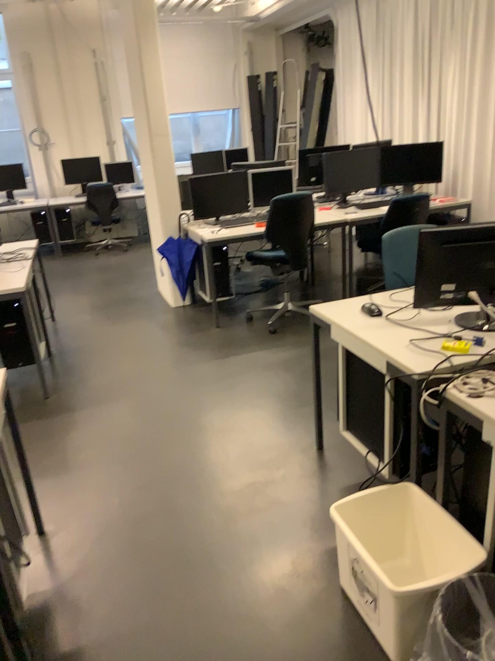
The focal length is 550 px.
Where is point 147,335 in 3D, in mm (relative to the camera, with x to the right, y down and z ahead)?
(-783, 98, 4305)

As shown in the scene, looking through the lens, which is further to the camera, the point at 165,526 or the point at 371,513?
the point at 165,526

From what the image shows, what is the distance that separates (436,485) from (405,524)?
0.81 feet

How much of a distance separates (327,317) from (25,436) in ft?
6.09

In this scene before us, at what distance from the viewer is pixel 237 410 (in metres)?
3.08

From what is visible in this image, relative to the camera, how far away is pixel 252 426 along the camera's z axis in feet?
9.54

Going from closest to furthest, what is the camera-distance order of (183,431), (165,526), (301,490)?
(165,526)
(301,490)
(183,431)

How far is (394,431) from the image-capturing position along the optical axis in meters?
2.04

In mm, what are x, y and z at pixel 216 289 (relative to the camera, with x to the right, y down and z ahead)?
(-247, -282, 4531)

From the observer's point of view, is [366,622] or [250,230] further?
[250,230]

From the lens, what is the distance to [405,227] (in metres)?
2.87

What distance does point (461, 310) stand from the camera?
6.75 ft

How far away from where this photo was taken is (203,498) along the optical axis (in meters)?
2.37

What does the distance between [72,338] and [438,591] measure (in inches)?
137

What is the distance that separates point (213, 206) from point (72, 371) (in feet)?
6.37

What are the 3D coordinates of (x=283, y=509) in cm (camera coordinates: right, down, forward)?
(15, 77, 227)

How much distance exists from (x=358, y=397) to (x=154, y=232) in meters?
3.19

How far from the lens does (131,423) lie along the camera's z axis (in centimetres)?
303

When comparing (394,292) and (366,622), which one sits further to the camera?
(394,292)

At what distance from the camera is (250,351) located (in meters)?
3.86

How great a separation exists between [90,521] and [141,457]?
18.6 inches

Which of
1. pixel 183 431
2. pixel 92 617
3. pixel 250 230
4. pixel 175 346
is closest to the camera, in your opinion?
pixel 92 617

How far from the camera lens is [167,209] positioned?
492 cm
